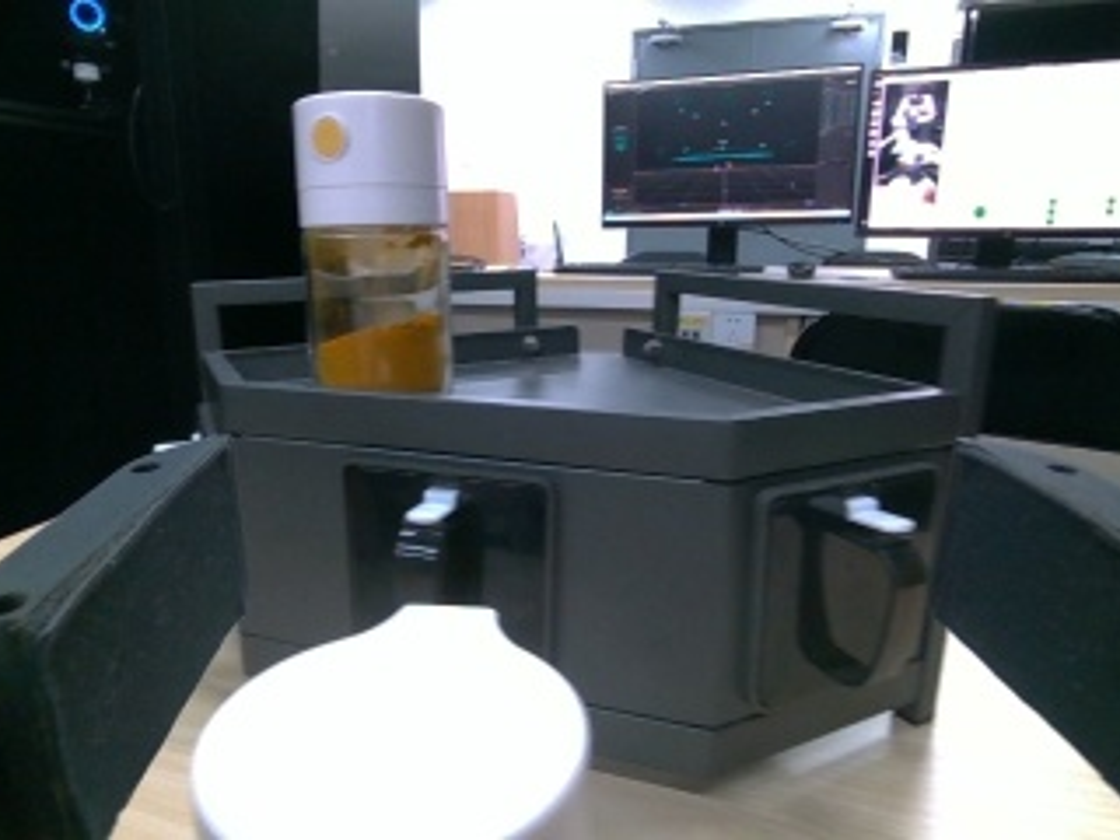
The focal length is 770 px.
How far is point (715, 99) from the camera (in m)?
1.844
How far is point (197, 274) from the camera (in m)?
1.591
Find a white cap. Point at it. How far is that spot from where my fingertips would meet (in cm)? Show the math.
Where the fingertips would meet: pixel (576, 464), depth ~ 11.2 cm
White cap: pixel (372, 148), depth ~ 24.0 cm
Ahead = object depth - fingertip depth = 24.0 - 11.2 = 12.8 cm
Right of the fingertips ~ -5.4 cm
Down from the fingertips ~ -9.2 cm
Straight-line distance = sqrt(ahead**2 + right**2 + down**2) = sqrt(12.8**2 + (-5.4)**2 + (-9.2)**2) = 16.7 cm
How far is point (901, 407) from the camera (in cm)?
21.5
